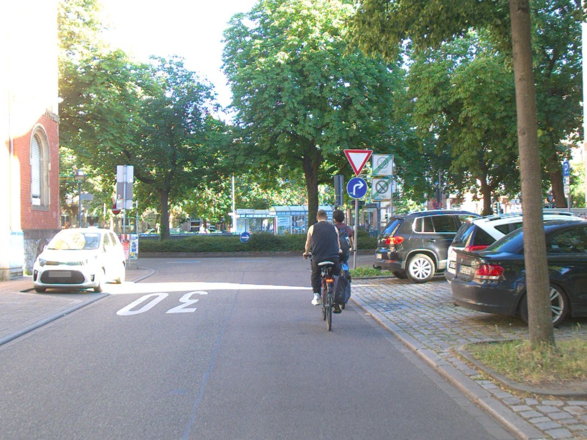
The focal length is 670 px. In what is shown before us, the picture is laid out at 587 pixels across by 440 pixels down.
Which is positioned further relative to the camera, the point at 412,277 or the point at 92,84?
the point at 92,84

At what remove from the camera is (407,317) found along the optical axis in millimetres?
10736

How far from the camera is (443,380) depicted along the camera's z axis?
685 cm

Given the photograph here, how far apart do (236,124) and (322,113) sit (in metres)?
5.75

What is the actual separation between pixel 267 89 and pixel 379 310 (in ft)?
71.4

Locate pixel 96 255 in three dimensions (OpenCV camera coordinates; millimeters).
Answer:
(-4708, 820, 15905)

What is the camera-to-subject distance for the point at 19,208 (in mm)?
20491

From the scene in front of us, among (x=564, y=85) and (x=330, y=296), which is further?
(x=564, y=85)

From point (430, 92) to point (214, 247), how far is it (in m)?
14.5

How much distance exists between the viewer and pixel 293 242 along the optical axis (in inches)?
1434

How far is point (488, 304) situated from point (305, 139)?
27.4 metres

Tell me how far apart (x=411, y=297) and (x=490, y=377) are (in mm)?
6853

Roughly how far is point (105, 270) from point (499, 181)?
32833mm

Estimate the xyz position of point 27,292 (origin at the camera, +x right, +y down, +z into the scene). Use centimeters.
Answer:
(-636, 164, 1586)

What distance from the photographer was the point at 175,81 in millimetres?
38905

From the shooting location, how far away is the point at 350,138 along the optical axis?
121 feet

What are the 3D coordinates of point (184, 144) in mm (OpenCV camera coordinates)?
(-6203, -4074, 37912)

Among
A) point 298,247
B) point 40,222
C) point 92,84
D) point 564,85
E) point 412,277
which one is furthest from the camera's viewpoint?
point 298,247

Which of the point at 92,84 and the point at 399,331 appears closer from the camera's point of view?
the point at 399,331

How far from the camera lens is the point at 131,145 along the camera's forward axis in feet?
118

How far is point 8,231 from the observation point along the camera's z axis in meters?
18.7

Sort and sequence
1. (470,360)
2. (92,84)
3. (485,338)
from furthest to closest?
(92,84)
(485,338)
(470,360)

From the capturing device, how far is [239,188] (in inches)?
2883
